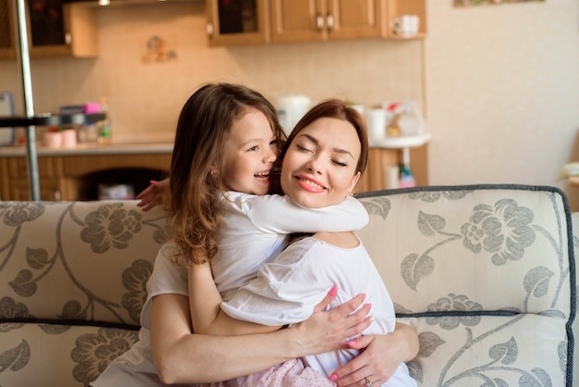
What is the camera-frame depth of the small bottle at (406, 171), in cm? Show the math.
Edge pixels: (407, 147), (406, 187)
True span across the line of sight ~ 23.2 cm
Apparent span = sqrt((407 - 406)**2 + (187 - 147)**2) = 40 px
Focal length ~ 760 px
Depth = focal length * true span / apparent span = 760 * 23.2 / 40 = 440.8 cm
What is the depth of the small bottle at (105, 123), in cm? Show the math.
Edge pixels: (104, 96), (104, 143)
True span across the line of sight ~ 30.8 cm
Apparent span = 143 - 96 = 47 px
Depth = focal length * true span / apparent span = 760 * 30.8 / 47 = 498.0 cm
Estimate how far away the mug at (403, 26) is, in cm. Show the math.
Edge pixels: (391, 25), (419, 25)
True span across the line of sight ~ 15.6 cm
Apparent span = 419 - 391 = 28 px
Depth = focal length * true span / apparent span = 760 * 15.6 / 28 = 423.4 cm
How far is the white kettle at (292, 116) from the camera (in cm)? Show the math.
Edge pixels: (288, 94), (288, 135)
True span across the line of sight ~ 23.6 cm
Apparent span = 135 - 94 = 41 px
Depth = focal length * true span / apparent span = 760 * 23.6 / 41 = 437.5 cm
